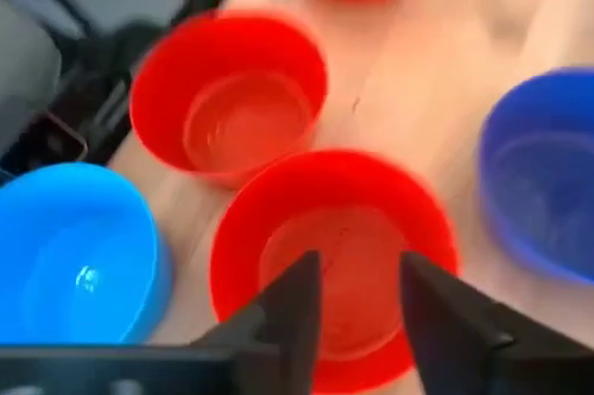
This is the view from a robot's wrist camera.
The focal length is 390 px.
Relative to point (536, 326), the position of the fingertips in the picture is higher.
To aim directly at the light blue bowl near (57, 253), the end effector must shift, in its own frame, down.
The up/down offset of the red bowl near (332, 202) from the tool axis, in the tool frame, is 3.3 centimetres down.
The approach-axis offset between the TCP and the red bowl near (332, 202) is 16.8 centimetres.
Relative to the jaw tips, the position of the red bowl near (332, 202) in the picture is higher.
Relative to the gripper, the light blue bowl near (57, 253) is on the left.
